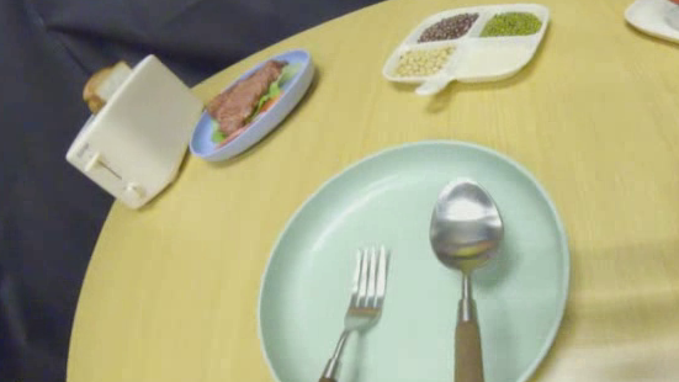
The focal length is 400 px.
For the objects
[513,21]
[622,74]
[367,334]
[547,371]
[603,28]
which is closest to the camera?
[547,371]

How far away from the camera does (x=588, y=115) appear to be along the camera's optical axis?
246mm

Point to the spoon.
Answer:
(465, 304)

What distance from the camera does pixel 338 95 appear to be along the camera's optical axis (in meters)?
0.451

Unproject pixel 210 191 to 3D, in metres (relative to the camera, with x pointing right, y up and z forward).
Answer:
(-0.161, 0.004, 0.469)

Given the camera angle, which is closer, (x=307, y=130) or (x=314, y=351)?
(x=314, y=351)

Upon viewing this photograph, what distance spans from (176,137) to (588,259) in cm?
55.7

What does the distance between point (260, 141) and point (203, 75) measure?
58.8 cm

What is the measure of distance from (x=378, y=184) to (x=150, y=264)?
339 millimetres

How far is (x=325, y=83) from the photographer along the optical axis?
1.617 ft

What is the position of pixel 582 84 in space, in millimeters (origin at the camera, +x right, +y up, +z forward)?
(187, 108, 271)

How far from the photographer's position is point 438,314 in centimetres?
20.5

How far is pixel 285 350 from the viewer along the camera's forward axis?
238 millimetres

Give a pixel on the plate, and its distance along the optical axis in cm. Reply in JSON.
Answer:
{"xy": [526, 280], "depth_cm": 18.5}

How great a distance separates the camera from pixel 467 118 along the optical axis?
30.8cm

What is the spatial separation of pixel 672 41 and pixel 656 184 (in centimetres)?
20.7

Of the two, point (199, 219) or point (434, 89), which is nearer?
point (434, 89)

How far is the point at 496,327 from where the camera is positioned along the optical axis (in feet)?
0.590

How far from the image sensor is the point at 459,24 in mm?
408
